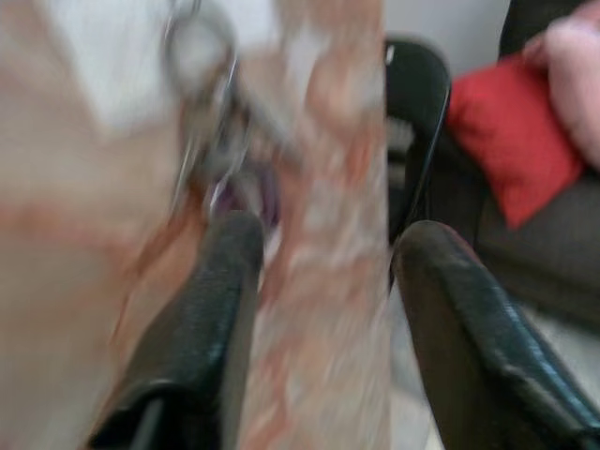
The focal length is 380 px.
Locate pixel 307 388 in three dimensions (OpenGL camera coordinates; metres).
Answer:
(0.003, -0.129, -0.302)

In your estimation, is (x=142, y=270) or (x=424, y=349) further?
(x=142, y=270)

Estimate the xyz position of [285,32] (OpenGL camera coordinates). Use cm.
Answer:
(-0.9, 9.1, -17.7)

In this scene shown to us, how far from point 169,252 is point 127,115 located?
5.7 centimetres

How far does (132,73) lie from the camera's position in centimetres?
12.6

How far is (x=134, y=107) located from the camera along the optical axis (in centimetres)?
13.0

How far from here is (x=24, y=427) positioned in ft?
0.434

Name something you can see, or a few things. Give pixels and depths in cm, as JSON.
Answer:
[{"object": "keys", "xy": [217, 141], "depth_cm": 16.2}]

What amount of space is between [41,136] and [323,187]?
156 mm

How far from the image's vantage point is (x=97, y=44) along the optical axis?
11.5 cm

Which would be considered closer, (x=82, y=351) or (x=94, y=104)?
(x=94, y=104)

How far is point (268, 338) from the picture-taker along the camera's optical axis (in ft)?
0.781

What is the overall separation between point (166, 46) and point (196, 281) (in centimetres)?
10.1

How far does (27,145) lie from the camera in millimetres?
108

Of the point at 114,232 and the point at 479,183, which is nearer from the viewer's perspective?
the point at 114,232

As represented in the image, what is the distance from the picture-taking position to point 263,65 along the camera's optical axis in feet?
0.563

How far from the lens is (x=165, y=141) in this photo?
14.3cm

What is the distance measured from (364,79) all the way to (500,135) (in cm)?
69.1
